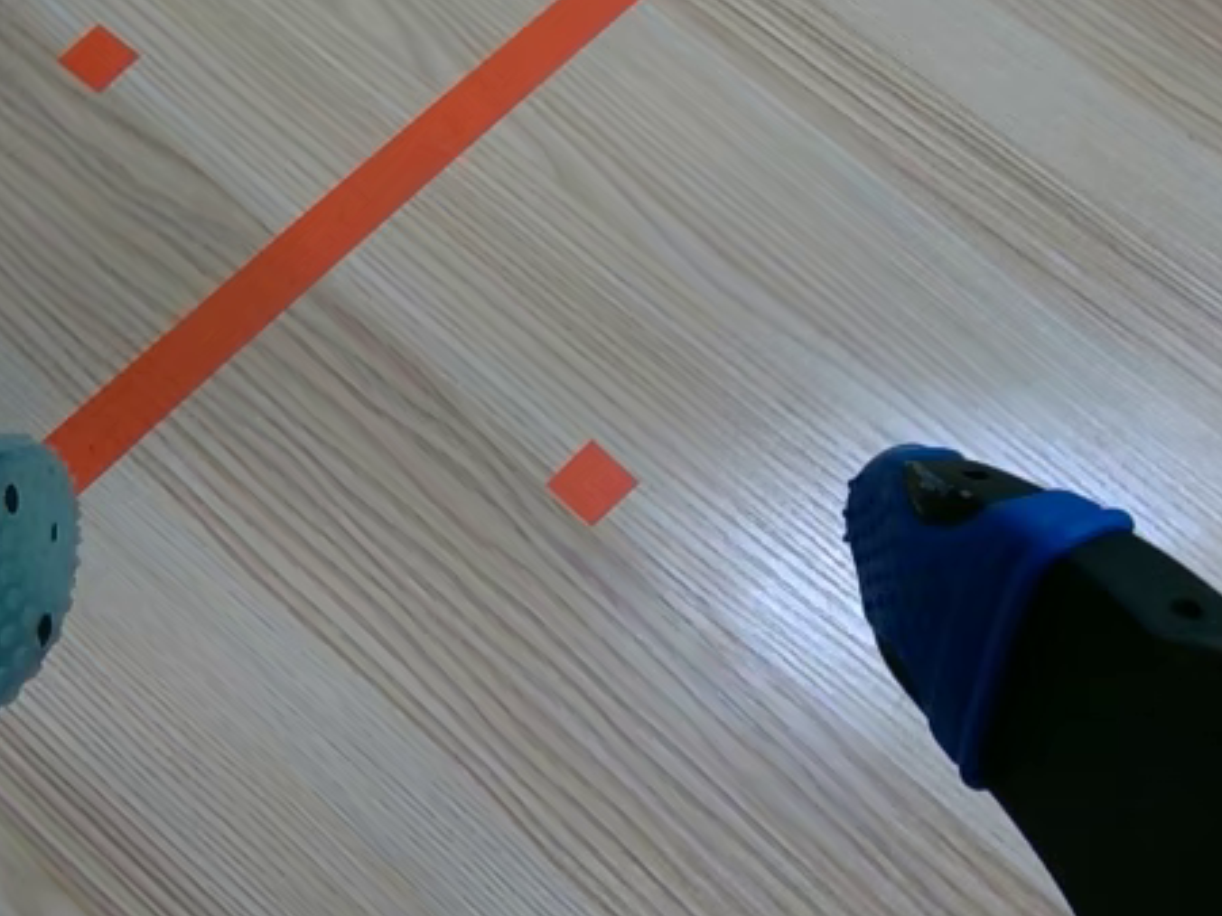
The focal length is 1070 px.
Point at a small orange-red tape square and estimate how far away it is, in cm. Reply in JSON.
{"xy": [594, 483], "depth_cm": 31.5}
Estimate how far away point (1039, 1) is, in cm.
39.0
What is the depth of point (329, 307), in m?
0.326
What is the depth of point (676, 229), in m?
0.345
